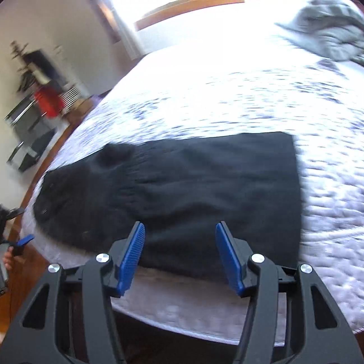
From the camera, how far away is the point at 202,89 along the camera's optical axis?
0.53 meters

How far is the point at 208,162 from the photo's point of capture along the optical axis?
0.800 feet

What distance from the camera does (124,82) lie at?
3.240ft

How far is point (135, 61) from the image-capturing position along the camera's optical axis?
1.73m

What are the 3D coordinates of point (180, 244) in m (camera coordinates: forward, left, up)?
(0.209, 0.003, -0.079)

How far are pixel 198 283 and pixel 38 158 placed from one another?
73.97 inches

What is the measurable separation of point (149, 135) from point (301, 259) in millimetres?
440

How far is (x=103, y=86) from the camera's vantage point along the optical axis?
2.12 meters

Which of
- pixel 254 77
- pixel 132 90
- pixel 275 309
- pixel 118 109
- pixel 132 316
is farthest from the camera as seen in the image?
pixel 132 90

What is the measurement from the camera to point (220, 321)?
0.17 m

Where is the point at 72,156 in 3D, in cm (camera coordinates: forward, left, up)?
(57.8, 43.8, 10.1)

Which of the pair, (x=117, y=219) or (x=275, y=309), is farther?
(x=117, y=219)

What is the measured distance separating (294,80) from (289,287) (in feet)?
1.99

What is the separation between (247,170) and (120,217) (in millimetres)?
209

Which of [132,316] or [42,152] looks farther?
[42,152]

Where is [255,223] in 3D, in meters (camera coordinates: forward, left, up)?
(0.198, -0.093, -0.052)

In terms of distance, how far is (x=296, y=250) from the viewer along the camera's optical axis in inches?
6.64

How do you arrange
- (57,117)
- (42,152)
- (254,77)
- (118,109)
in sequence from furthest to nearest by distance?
(57,117)
(42,152)
(118,109)
(254,77)

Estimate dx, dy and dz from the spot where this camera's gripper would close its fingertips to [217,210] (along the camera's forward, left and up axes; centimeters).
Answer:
(8.2, -4.5, 0.2)

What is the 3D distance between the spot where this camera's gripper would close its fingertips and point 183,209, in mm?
96

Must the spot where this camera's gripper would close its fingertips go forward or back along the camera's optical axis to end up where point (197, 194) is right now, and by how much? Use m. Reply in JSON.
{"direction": "forward", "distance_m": 0.100}

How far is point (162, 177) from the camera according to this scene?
266 millimetres

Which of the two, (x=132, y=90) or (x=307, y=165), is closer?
(x=307, y=165)

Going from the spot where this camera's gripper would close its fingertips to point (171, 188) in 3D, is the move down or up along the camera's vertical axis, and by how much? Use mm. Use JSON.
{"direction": "up", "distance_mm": 29}

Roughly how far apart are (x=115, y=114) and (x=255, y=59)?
2.252ft

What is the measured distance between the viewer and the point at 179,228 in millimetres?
216

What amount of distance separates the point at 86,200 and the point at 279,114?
46.3 cm
